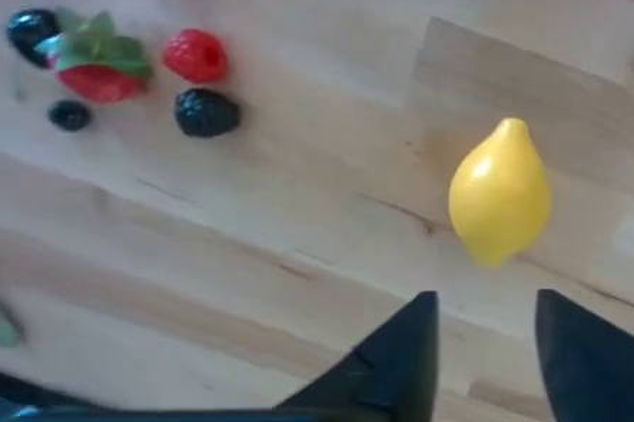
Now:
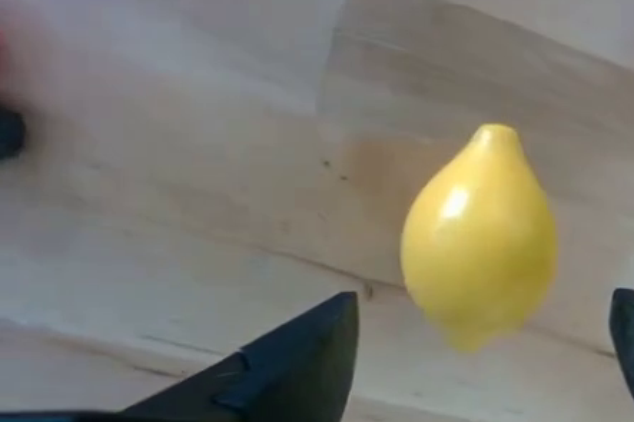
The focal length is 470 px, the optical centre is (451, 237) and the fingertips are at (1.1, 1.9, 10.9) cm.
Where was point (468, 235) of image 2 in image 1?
[487, 191]
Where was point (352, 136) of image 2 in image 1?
[427, 126]
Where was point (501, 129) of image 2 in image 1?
[516, 121]
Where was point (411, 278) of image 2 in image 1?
[454, 220]
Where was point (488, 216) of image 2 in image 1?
[501, 180]
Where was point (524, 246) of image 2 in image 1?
[524, 201]
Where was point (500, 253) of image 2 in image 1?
[507, 205]
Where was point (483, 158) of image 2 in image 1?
[502, 140]
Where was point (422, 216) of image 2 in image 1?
[460, 178]
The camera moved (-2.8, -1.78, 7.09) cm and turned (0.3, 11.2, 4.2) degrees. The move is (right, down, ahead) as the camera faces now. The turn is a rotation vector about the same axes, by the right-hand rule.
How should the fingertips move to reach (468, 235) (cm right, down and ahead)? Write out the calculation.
In image 1: (487, 191)
Lens distortion: small
Corrected for the turn = (487, 191) rotated by (-0.3, -11.2, -4.2) degrees = (391, 194)
Disparity in x = 391 - 468 = -77 px
Pixels from centre = 391 - 451 = -60 px
Depth = (focal length · move right - pixels from centre · move ahead) / disparity = (470 · (-2.8) - (-60) · 7.09) / (-77) = (-1316 - (-425.4)) / (-77) = -890.6 / (-77) = 11.6 cm
Right of the camera = (x - centre x) · depth / focal length = (468 - 451) · 11.6 / 470 = 0.4 cm
Down from the camera = (y - centre y) · depth / focal length = (235 - 237) · 11.6 / 470 = 0.0 cm
From the fingertips = (right, down, depth) - fingertips = (0.4, 0.0, 11.6) - (1.1, 1.9, 10.9) = (-0.7, -1.9, 0.7) cm
If I closed now, would that point be between the fingertips? maybe
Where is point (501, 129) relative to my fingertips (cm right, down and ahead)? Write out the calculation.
In image 1: (516, 121)
Lens distortion: small
Corrected for the turn = (516, 121) rotated by (-0.3, -11.2, -4.2) degrees = (415, 123)
Disparity in x = 415 - 501 = -86 px
Pixels from centre = 415 - 451 = -36 px
Depth = (focal length · move right - pixels from centre · move ahead) / disparity = (470 · (-2.8) - (-36) · 7.09) / (-86) = (-1316 - (-255.24)) / (-86) = -1060.76 / (-86) = 12.3 cm
Right of the camera = (x - centre x) · depth / focal length = (501 - 451) · 12.3 / 470 = 1.3 cm
Down from the camera = (y - centre y) · depth / focal length = (129 - 237) · 12.3 / 470 = -2.8 cm
From the fingertips = (right, down, depth) - fingertips = (1.3, -2.8, 12.3) - (1.1, 1.9, 10.9) = (0.2, -4.7, 1.4) cm
If I closed now, would that point be between the fingertips? no
